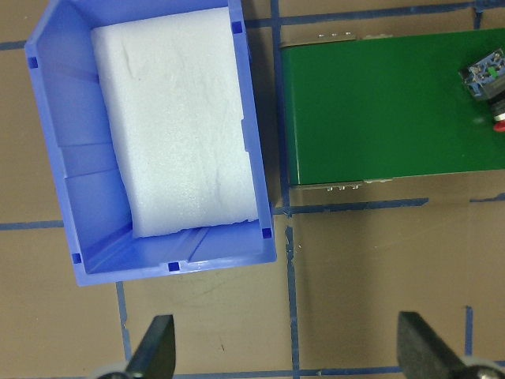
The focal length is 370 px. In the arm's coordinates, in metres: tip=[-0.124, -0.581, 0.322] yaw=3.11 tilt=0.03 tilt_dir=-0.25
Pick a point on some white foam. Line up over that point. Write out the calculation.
White foam: pixel (167, 69)
Where the gripper would land: (275, 222)
Offset right in the picture ≈ -0.123 m
Offset up in the picture ≈ 0.175 m
Picture right, in the arm's axes = (cos(yaw), sin(yaw)) = (cos(3.11), sin(3.11)) = (-1.000, 0.032)
Picture up, in the arm's axes = (-sin(yaw), cos(yaw)) = (-0.032, -1.000)
Move = offset right × picture right + offset up × picture up = -0.123 × (-1.000, 0.032) + 0.175 × (-0.032, -1.000) = (0.117, -0.179) m
Goal = tip + move = (-0.124, -0.581) + (0.117, -0.179) = (-0.007, -0.760) m
Length of the move = √(0.117² + (-0.179)²) = 0.214 m
Lined up to begin with (within 0.02 m)? 0.214 ≥ 0.02, so no
